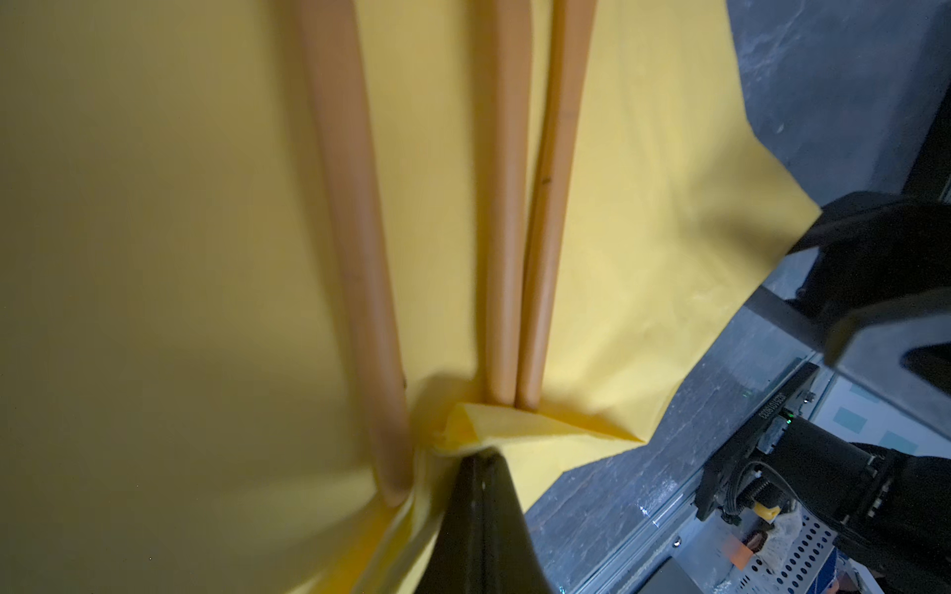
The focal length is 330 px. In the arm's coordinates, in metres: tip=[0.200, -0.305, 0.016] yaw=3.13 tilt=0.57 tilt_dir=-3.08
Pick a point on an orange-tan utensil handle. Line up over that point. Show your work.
Orange-tan utensil handle: pixel (572, 21)
Where the gripper would land: (474, 472)
Gap right in the image ~ 0.021 m
Gap up in the image ~ 0.101 m
Image right, in the arm's axes = (cos(yaw), sin(yaw)) = (cos(3.13), sin(3.13)) = (-1.000, 0.012)
Image up, in the arm's axes = (-sin(yaw), cos(yaw)) = (-0.012, -1.000)
Move = gap right * image right + gap up * image up = 0.021 * (-1.000, 0.012) + 0.101 * (-0.012, -1.000) = (-0.022, -0.101) m
Target = tip + move = (0.200, -0.305) + (-0.022, -0.101) = (0.178, -0.406) m
Distance to move = sqrt((-0.022)**2 + (-0.101)**2) = 0.103 m
Lined up before moving (within 0.02 m)? 0.103 >= 0.02, so no
